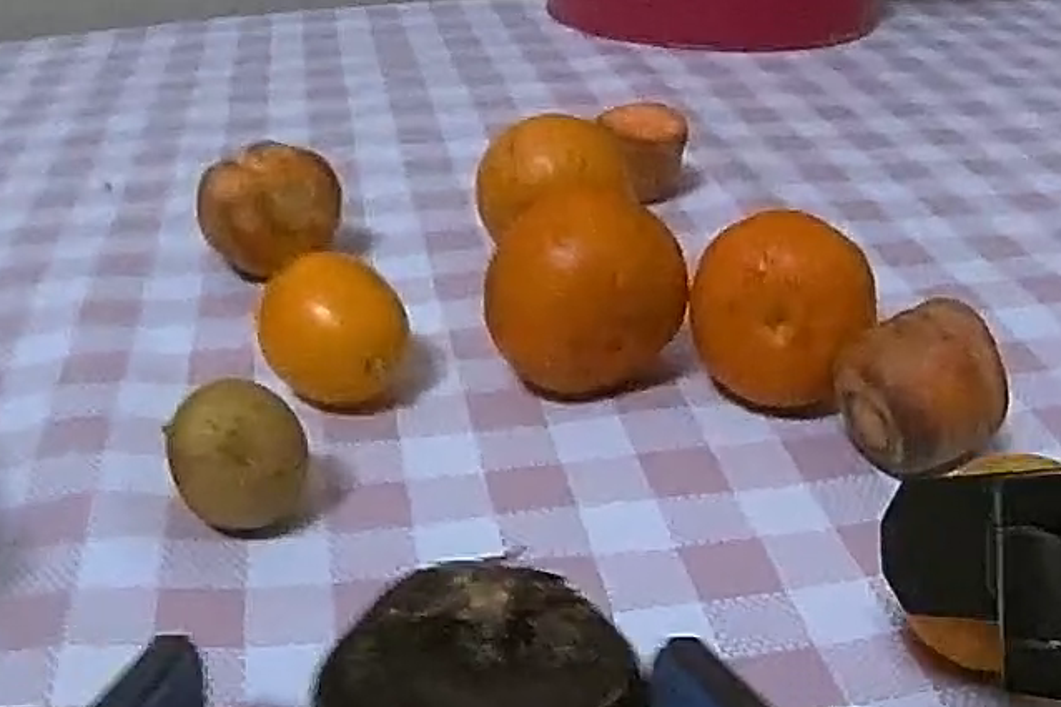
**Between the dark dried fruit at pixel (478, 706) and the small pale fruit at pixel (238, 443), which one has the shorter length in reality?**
small pale fruit

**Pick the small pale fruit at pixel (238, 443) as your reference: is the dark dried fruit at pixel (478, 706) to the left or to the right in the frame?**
right

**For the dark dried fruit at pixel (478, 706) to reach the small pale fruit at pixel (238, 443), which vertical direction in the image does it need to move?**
up

